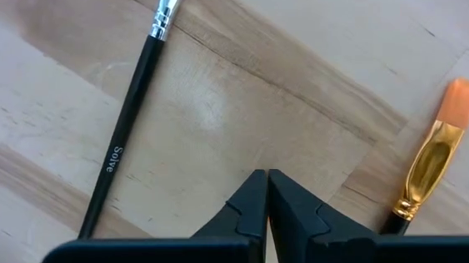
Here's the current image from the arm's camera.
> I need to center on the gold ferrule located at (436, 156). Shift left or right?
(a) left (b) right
(b) right
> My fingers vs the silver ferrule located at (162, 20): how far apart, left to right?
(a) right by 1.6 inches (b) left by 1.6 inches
(b) left by 1.6 inches
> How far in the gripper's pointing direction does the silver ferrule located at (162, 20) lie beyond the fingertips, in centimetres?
1.2 centimetres.
